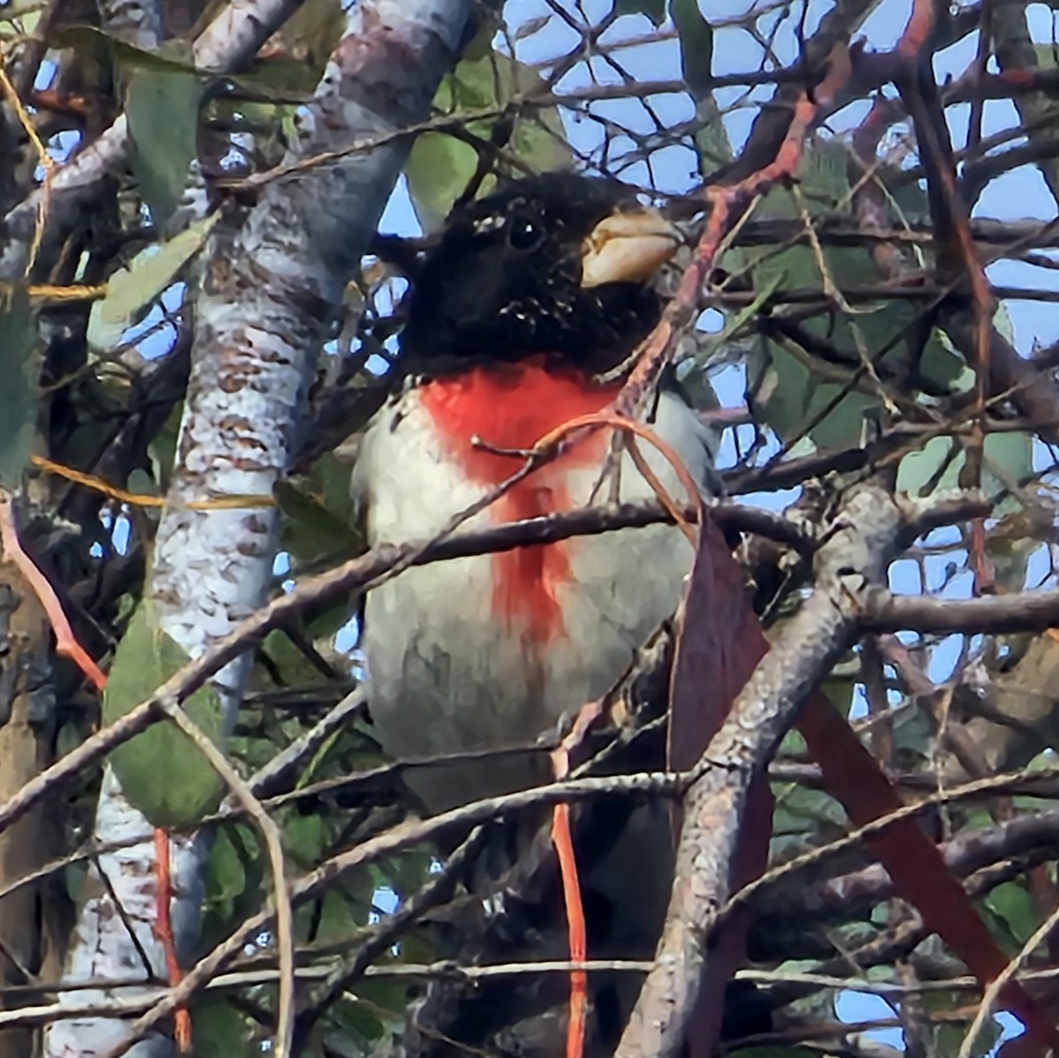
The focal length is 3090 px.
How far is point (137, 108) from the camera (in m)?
0.43
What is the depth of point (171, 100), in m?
0.43
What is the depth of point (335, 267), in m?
0.49
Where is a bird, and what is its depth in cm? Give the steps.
Pixel: (462, 437)
Endpoints: (537, 177), (632, 956)
Apparent size = √((632 − 537)² + (956 − 177)²) = 785 px
Actual size ≈ 14.0 cm
Depth = focal length × actual size ÷ apparent size = 3090 × 14.0 ÷ 785 = 55.1 cm
